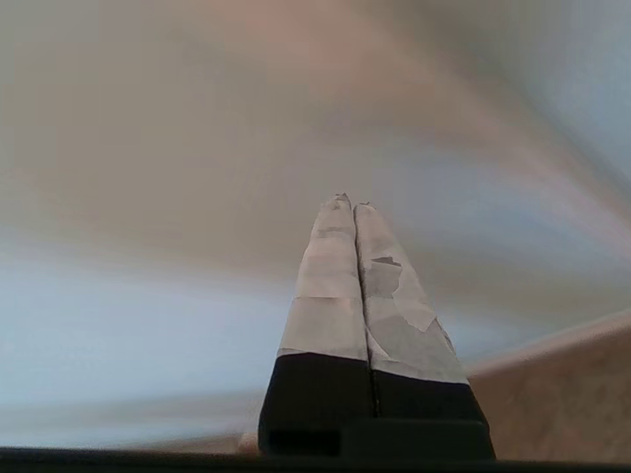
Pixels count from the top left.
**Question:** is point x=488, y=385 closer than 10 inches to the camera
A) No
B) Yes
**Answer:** A) No

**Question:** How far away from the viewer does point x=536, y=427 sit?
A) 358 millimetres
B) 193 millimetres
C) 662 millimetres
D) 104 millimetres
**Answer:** C) 662 millimetres

